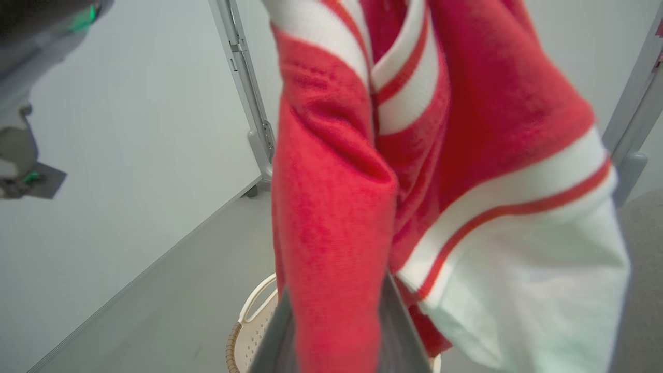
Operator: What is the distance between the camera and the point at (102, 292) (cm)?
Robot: Roughly 55.1 centimeters.
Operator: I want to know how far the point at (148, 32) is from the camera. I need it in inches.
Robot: Roughly 21.0 inches from the viewpoint.
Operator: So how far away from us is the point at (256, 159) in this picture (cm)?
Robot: The point at (256, 159) sits about 88.8 centimeters away.
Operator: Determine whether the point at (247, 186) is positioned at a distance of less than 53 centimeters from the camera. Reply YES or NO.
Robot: NO.
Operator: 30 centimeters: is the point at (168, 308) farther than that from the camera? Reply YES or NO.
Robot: YES.
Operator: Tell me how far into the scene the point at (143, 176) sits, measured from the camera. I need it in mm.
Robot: Somewhere near 584 millimeters.
